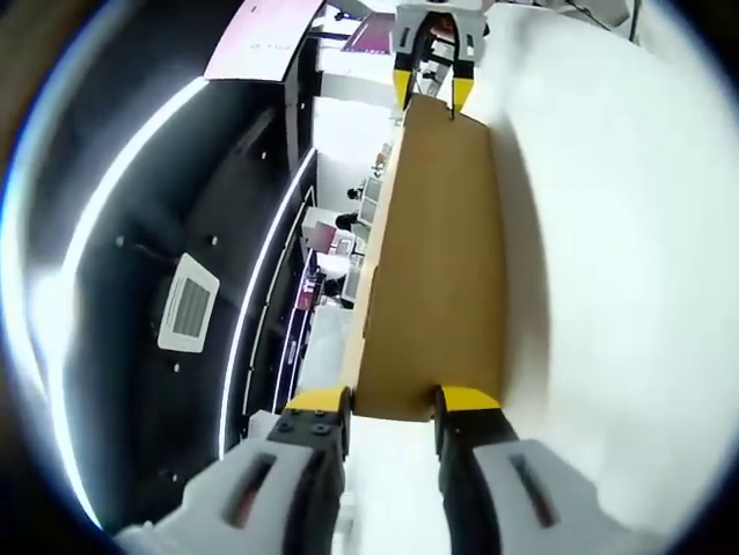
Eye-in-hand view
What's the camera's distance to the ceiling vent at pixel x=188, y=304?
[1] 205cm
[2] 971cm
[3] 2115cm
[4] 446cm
[1]
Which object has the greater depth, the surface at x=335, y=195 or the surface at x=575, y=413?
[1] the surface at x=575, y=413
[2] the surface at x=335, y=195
[2]
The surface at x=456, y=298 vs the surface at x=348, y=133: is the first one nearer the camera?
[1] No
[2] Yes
[2]
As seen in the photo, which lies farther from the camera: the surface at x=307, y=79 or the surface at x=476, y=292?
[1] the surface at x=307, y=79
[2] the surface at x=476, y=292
[1]
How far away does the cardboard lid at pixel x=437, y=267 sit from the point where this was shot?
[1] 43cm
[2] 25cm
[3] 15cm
[3]
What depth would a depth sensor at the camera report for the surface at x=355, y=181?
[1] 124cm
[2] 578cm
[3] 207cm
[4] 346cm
[2]
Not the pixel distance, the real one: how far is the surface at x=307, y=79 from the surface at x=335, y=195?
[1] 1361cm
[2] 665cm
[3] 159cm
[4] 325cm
[4]
